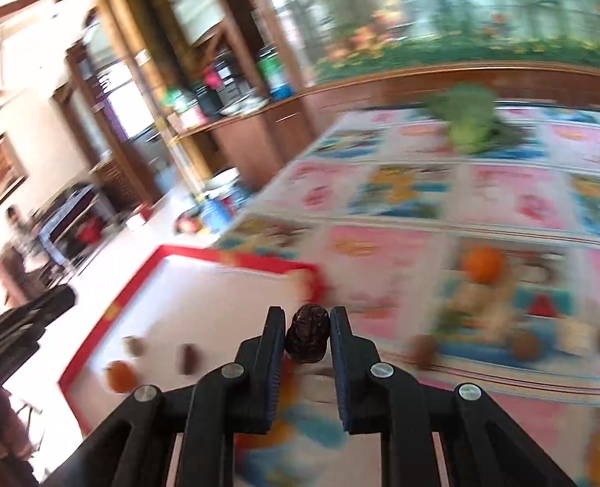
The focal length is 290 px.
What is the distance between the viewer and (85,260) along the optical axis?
297.4 cm

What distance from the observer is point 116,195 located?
357.6cm

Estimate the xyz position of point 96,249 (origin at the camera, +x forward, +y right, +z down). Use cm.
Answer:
(306.3, -260.9, 8.7)

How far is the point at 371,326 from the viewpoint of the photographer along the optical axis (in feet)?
0.74

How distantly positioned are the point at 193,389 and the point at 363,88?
137.0 cm

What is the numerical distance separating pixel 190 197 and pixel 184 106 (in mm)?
825

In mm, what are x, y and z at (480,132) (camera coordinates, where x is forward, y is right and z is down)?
(330, 254, -156)

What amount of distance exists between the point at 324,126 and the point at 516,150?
1.23 meters

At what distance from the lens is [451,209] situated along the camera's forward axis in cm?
29.2

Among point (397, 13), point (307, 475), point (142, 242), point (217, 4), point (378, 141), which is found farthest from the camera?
point (142, 242)

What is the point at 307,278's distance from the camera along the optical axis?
0.863 ft

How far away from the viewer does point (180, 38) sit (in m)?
1.65

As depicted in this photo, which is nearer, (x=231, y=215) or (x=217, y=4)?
(x=217, y=4)

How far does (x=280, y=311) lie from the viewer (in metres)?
0.11

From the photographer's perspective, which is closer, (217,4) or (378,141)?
(378,141)

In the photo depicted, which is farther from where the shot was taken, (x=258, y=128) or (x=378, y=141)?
(x=258, y=128)

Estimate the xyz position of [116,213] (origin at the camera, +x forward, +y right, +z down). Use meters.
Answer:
(3.554, -2.626, -0.422)

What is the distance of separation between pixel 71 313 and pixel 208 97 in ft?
7.72

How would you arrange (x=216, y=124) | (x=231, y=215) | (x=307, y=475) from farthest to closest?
(x=231, y=215), (x=216, y=124), (x=307, y=475)

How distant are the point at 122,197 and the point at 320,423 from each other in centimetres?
427.9

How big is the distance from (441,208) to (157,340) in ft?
1.15

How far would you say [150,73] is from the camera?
1.61 m

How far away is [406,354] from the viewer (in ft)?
0.64
